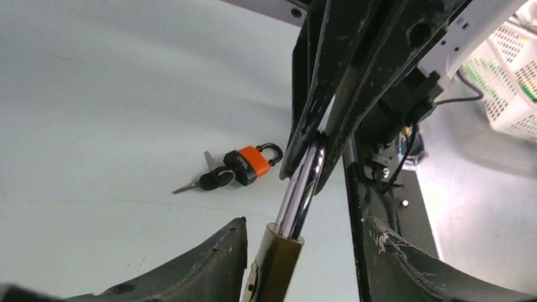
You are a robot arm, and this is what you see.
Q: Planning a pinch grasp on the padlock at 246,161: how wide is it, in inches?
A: 1.7 in
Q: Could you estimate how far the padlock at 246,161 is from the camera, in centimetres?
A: 41.6 cm
